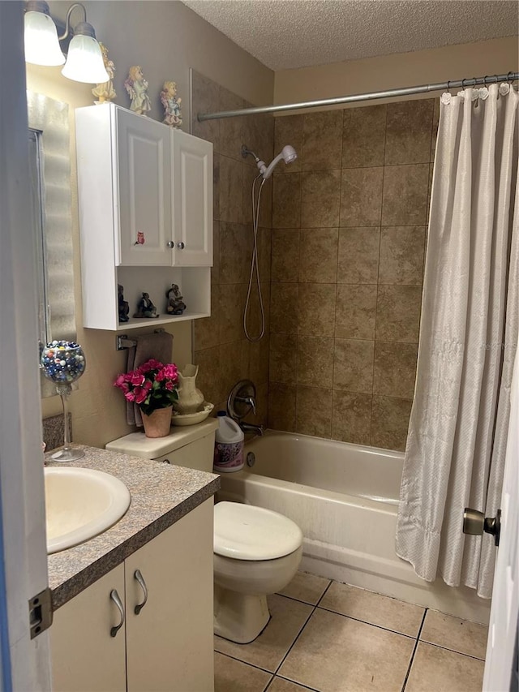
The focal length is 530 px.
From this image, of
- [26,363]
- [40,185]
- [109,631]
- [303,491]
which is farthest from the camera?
[303,491]

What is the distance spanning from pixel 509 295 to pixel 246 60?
1.89 meters

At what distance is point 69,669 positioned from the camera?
3.68ft

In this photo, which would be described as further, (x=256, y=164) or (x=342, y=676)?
(x=256, y=164)

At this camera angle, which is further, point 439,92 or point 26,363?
point 439,92

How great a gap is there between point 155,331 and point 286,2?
151cm

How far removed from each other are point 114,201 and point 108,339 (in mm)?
526

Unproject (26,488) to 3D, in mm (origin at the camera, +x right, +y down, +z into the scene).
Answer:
(-270, 165, 619)

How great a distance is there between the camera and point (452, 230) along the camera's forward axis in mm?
2037

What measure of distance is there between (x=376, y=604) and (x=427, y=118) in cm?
240

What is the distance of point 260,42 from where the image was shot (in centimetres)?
272

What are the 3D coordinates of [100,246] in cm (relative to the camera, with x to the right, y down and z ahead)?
(-54, -34, 182)

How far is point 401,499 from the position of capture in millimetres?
2281

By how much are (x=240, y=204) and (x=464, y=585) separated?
2100mm

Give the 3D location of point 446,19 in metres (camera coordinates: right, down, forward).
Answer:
(0.86, -1.49, 2.45)

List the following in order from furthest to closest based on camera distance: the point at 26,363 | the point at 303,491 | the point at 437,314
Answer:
the point at 303,491 → the point at 437,314 → the point at 26,363

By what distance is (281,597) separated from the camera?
2348 millimetres

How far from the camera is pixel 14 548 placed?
2.01 ft

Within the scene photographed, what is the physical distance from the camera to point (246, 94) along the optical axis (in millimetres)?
2875

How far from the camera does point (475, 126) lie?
203 centimetres

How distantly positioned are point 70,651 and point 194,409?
120 cm

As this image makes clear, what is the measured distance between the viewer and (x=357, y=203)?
303cm

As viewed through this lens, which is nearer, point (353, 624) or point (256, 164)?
point (353, 624)
